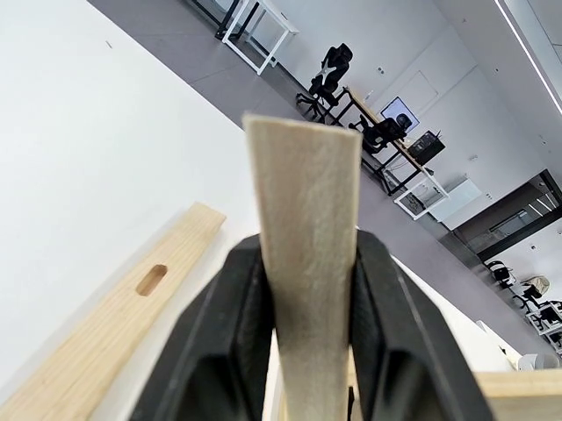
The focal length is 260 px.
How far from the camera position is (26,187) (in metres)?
0.208

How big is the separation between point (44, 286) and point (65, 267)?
18 millimetres

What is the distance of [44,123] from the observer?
252mm

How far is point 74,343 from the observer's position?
16.1 cm

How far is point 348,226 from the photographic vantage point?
63mm

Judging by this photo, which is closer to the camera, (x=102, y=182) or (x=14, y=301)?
(x=14, y=301)

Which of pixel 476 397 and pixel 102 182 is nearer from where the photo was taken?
pixel 476 397

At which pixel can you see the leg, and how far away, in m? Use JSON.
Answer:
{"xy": [306, 228], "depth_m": 0.063}

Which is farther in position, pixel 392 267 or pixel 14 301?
pixel 14 301

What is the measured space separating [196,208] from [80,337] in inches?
6.46

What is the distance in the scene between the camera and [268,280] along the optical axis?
0.070m

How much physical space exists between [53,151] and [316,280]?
0.298m

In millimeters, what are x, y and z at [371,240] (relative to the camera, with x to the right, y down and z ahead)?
(21, 5, 74)

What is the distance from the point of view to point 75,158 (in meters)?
0.254

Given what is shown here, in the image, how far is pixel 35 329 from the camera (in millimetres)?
163

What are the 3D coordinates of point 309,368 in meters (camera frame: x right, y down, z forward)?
(0.004, 0.045, 0.082)

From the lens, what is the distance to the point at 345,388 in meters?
0.089

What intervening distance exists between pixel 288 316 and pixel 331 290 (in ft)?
0.048
